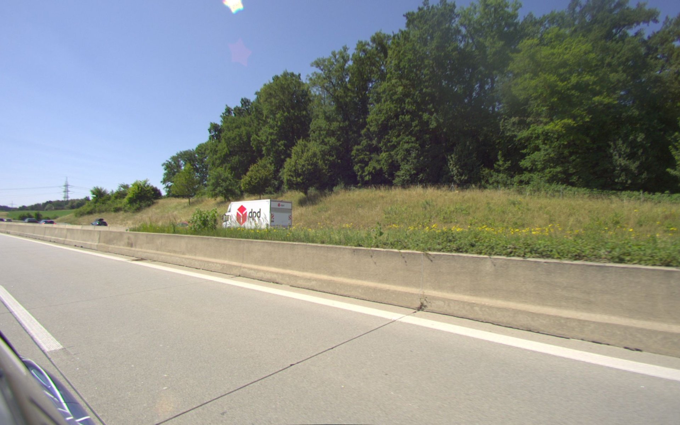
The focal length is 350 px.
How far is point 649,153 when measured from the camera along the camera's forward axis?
3555 cm

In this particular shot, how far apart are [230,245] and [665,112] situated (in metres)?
50.0

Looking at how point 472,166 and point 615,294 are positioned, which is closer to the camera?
point 615,294

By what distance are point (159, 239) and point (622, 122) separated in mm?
44501

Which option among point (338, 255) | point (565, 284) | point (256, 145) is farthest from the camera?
point (256, 145)

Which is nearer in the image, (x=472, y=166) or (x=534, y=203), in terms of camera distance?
(x=534, y=203)

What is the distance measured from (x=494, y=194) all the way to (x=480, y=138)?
19974 mm

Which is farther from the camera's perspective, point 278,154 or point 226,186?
point 278,154

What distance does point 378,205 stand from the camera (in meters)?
40.6

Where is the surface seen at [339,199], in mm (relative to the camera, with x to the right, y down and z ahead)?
(608, -1453, 46575)

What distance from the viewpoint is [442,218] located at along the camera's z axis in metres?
31.9

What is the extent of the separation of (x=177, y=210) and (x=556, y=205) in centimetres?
7202

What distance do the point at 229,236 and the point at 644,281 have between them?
8930mm

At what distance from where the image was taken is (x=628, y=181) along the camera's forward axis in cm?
3544

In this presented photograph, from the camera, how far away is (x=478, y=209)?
106ft

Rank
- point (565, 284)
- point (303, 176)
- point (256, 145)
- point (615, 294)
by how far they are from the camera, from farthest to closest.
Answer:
point (256, 145)
point (303, 176)
point (565, 284)
point (615, 294)

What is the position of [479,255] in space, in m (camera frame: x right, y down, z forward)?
(2.08, 0.62, 5.09)

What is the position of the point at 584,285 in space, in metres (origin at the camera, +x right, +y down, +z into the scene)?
(3.03, 0.88, 4.28)

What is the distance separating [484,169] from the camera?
146 ft

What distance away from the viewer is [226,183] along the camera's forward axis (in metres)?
66.4

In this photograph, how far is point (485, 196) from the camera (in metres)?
34.5

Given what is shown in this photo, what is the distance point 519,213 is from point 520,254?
26688 millimetres

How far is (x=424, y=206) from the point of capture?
117ft
